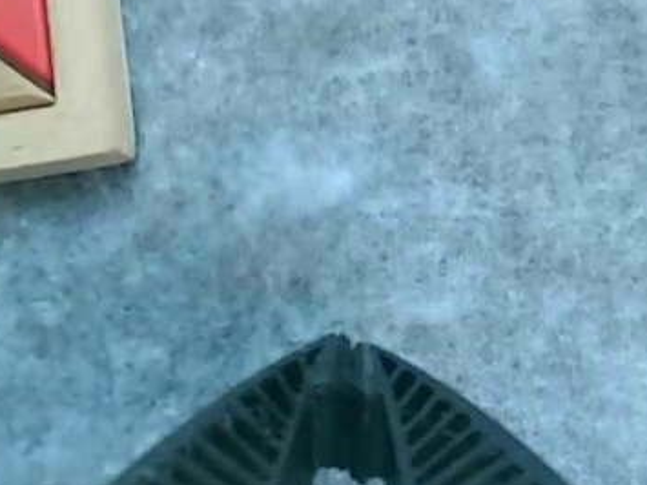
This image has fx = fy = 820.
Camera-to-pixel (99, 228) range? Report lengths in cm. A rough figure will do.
14 cm.
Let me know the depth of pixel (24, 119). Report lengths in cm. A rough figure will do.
14 cm.
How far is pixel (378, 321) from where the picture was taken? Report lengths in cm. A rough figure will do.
14 cm.
